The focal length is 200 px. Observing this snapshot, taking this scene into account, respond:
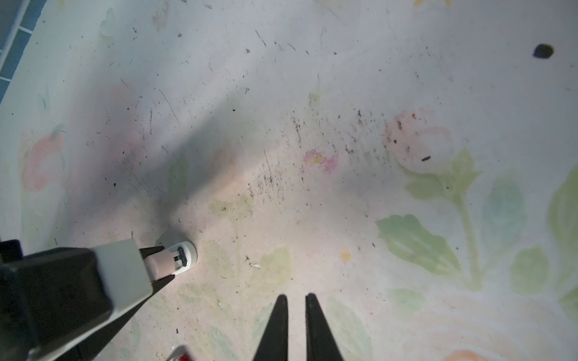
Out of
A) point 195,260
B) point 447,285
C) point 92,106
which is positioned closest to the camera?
point 447,285

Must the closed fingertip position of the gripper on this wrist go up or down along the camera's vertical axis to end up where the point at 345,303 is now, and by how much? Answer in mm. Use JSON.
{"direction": "down", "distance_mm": 30}

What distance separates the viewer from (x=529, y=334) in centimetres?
11.4

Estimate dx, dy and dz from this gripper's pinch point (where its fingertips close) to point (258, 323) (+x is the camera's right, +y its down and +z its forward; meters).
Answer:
(-0.031, 0.063, 0.089)

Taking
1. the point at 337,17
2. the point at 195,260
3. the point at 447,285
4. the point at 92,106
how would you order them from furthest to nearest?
1. the point at 92,106
2. the point at 195,260
3. the point at 337,17
4. the point at 447,285

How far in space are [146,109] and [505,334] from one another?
0.356 m

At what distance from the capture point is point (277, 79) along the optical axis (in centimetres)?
16.9

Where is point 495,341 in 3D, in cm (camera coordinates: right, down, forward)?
(12.0, 8.5, 12.0)

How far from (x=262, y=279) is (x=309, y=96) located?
150mm

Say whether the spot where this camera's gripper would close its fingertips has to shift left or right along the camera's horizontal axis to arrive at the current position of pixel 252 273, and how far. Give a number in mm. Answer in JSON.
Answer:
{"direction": "left", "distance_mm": 36}

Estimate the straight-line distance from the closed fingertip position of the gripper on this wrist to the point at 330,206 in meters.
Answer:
0.078

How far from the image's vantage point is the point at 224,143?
0.192 m

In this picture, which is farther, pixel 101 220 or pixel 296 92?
pixel 101 220

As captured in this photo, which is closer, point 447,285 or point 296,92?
point 447,285

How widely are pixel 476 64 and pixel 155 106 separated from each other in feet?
0.934

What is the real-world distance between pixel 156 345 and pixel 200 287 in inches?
4.18

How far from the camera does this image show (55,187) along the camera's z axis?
12.71 inches

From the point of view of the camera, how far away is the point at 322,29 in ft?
0.503

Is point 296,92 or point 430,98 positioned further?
point 296,92

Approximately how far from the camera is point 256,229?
18.2cm

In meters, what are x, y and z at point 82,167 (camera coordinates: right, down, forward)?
(-0.303, -0.029, 0.291)

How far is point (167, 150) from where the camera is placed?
0.223 meters

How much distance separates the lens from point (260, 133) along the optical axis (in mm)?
177

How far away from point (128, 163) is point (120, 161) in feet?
0.054

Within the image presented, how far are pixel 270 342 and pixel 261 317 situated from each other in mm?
132

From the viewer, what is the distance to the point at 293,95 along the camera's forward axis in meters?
0.164

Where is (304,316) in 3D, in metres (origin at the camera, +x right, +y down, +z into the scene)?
(0.008, 0.097, 0.166)
